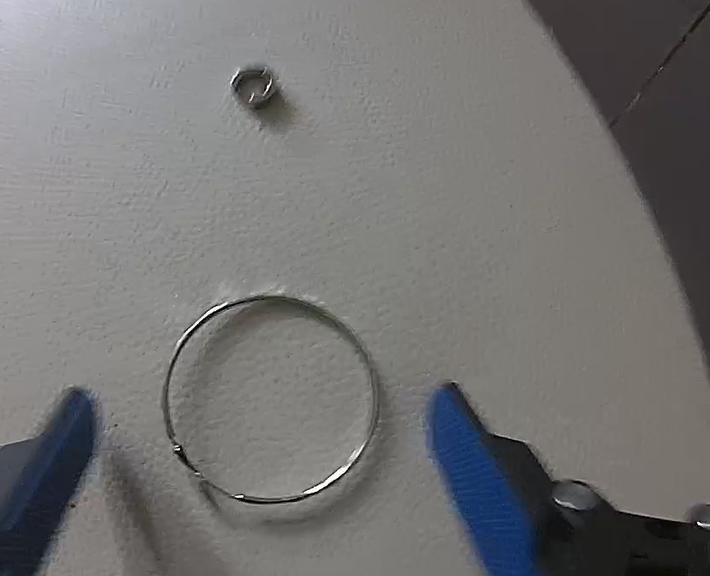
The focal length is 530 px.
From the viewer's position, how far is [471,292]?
5.45 inches

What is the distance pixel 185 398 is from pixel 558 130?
13.4 centimetres

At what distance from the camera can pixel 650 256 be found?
0.479ft

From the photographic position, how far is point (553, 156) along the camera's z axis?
15.2cm

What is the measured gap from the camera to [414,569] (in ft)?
0.389

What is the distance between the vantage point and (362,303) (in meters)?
0.135

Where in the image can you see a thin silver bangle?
(273, 299)

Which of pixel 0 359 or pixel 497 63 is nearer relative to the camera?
pixel 0 359

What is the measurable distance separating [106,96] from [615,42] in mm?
585

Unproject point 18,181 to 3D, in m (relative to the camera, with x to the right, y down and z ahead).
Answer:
(-0.100, -0.031, 0.133)

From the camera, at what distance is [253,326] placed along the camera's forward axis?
131 mm

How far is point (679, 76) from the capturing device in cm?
44.9

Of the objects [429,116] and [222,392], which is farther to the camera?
[429,116]

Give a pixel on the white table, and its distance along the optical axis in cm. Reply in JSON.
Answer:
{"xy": [0, 131], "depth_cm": 13.7}

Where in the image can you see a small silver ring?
(251, 82)

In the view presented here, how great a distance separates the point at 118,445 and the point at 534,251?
122 mm

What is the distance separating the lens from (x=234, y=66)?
15.0cm

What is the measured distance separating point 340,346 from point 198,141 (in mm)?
70

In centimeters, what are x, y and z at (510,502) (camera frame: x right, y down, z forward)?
(2.6, 3.5, 7.9)

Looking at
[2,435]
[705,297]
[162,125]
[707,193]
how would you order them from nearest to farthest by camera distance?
[2,435] < [162,125] < [707,193] < [705,297]
